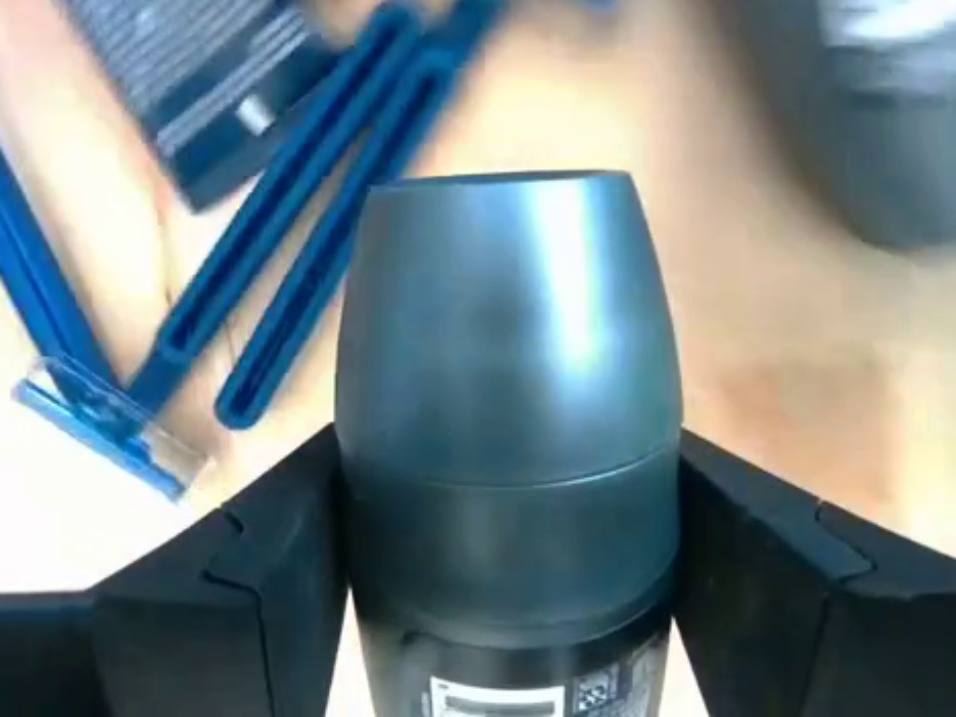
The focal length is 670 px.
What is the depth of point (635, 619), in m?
0.079
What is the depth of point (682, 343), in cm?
13.1
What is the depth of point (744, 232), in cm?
12.5
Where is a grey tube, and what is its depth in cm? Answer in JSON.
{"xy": [506, 420], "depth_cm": 7.1}
